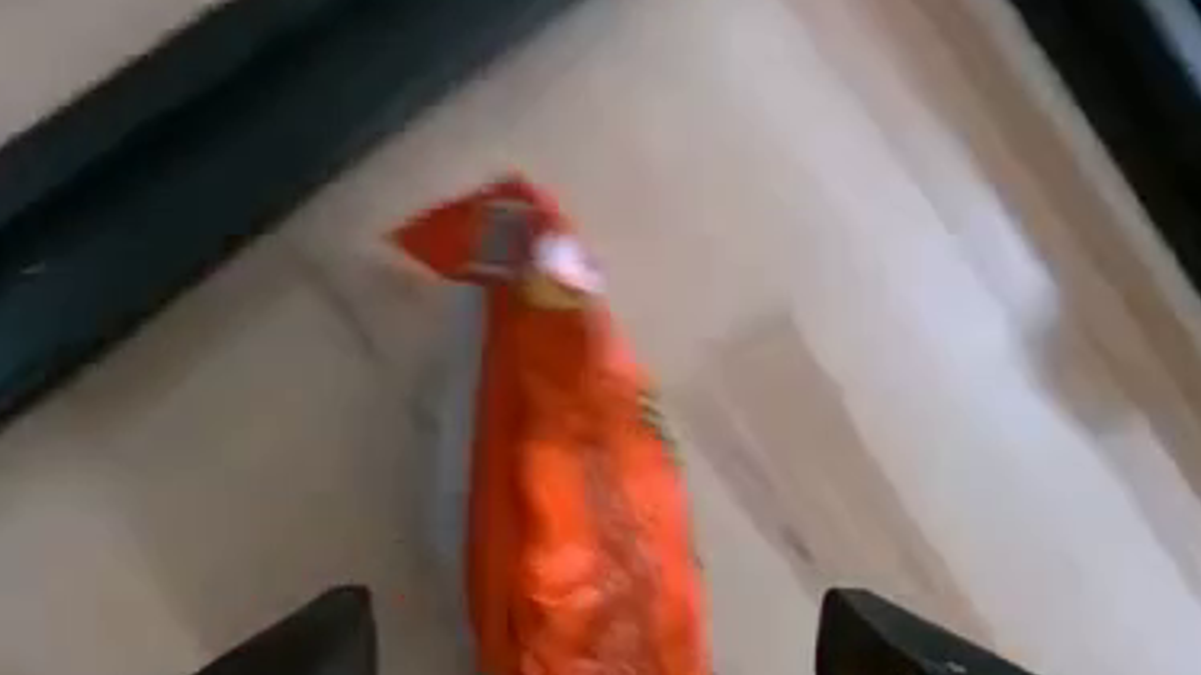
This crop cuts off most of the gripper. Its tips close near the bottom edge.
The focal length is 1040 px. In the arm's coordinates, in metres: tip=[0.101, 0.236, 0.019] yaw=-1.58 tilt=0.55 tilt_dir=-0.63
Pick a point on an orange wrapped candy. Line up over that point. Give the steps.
Orange wrapped candy: pixel (589, 567)
Going straight down, the gripper lands at: (571, 636)
Error right in the picture ≈ 0.002 m
Error up in the picture ≈ 0.008 m
Picture right, in the arm's axes = (cos(yaw), sin(yaw)) = (cos(-1.58), sin(-1.58)) = (-0.009, -1.000)
Picture up, in the arm's axes = (-sin(yaw), cos(yaw)) = (1.000, -0.009)
Move = error right × picture right + error up × picture up = 0.002 × (-0.009, -1.000) + 0.008 × (1.000, -0.009) = (0.008, -0.002) m
Goal = tip + move = (0.101, 0.236) + (0.008, -0.002) = (0.109, 0.234) m
Distance to move = √(0.008² + (-0.002)²) = 0.008 m
Lined up before the move (within 0.02 m)? 0.008 < 0.02, so yes
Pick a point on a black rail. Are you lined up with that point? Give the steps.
Black rail: pixel (123, 162)
Going straight down, the gripper lands at: (571, 636)
Error right in the picture ≈ -0.050 m
Error up in the picture ≈ 0.056 m
Picture right, in the arm's axes = (cos(yaw), sin(yaw)) = (cos(-1.58), sin(-1.58)) = (-0.009, -1.000)
Picture up, in the arm's axes = (-sin(yaw), cos(yaw)) = (1.000, -0.009)
Move = error right × picture right + error up × picture up = -0.050 × (-0.009, -1.000) + 0.056 × (1.000, -0.009) = (0.056, 0.049) m
Goal = tip + move = (0.101, 0.236) + (0.056, 0.049) = (0.157, 0.285) m
Distance to move = √(0.056² + 0.049²) = 0.074 m
Lined up (within 0.02 m)? 0.074 ≥ 0.02, so no
